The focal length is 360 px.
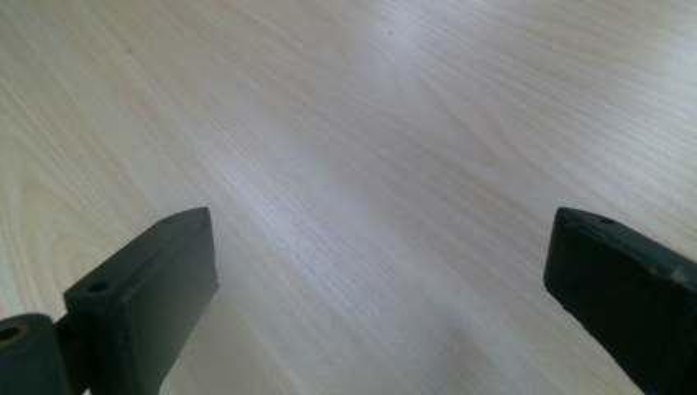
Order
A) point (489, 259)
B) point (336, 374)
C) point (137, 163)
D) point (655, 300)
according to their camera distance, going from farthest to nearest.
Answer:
1. point (137, 163)
2. point (489, 259)
3. point (336, 374)
4. point (655, 300)

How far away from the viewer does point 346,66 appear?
0.210 meters

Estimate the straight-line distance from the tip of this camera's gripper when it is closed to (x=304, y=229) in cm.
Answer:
5.1

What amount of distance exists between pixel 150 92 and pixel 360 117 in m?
0.118

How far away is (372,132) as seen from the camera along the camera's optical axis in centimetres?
18.4

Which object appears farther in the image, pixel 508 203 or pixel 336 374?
pixel 508 203

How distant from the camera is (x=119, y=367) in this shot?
0.060 metres

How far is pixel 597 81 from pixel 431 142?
112mm

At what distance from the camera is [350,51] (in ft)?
0.711

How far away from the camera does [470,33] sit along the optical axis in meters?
0.227

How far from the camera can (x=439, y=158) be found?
0.575 feet

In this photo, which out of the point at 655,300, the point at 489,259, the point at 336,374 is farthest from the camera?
the point at 489,259

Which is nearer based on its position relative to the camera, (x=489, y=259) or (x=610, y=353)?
(x=610, y=353)

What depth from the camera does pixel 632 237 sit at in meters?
0.076

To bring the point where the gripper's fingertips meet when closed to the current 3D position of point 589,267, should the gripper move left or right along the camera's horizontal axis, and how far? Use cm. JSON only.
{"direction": "right", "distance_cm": 4.6}

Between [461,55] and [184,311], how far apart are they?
0.205 meters

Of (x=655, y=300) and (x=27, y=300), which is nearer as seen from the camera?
(x=655, y=300)

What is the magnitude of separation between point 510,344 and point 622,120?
0.141m

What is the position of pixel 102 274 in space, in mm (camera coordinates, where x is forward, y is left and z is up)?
(65, 45, -14)

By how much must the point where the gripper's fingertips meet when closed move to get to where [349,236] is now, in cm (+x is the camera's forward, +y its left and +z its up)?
(4.1, 0.8, -1.0)

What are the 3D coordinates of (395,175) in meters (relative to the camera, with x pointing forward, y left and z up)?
(0.170, -0.023, 0.010)

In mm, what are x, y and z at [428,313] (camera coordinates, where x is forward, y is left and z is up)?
(137, -31, -45)

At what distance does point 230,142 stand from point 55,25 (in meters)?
0.160

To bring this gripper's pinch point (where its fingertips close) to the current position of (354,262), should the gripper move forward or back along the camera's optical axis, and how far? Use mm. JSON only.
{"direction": "forward", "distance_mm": 35}

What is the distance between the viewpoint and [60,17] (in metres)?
0.232

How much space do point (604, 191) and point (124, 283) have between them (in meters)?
0.191

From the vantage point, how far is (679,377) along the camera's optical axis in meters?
0.062
